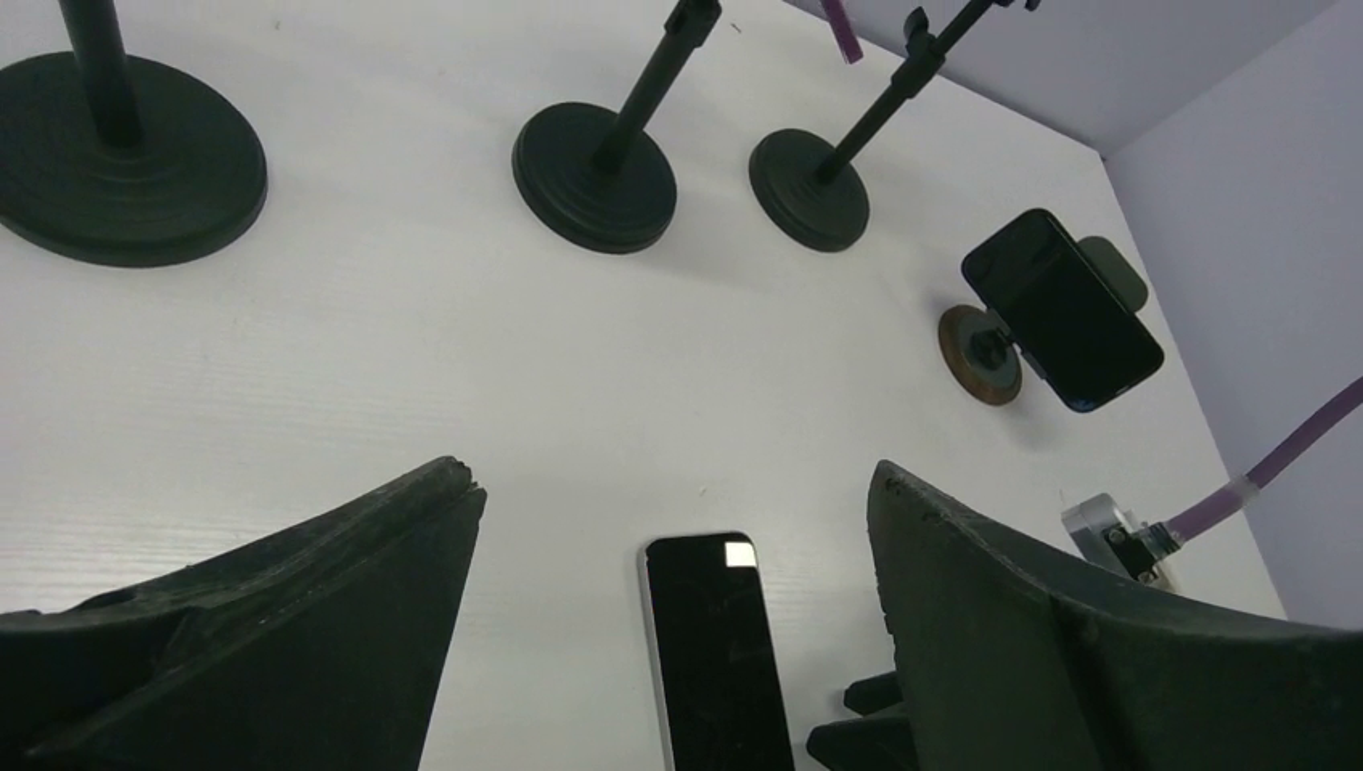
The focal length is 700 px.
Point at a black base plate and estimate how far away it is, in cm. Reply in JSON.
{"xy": [608, 209], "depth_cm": 44.2}
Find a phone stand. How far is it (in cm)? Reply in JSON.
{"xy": [802, 175], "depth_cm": 55.1}
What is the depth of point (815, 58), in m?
0.664
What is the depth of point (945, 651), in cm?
10.0
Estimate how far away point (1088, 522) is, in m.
0.299
